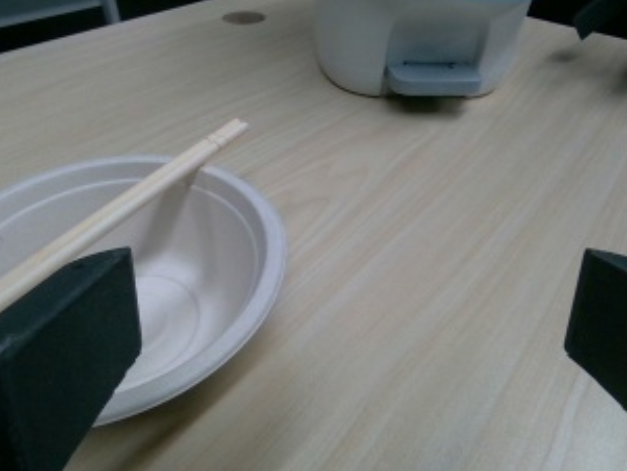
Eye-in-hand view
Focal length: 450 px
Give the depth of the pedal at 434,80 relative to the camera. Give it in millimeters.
333
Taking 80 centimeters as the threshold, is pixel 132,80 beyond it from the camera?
no
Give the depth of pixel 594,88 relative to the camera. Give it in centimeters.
40.2
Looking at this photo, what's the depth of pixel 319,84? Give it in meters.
0.389
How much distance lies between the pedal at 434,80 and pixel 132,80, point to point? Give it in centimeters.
24.9
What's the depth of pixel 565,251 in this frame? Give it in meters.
0.245
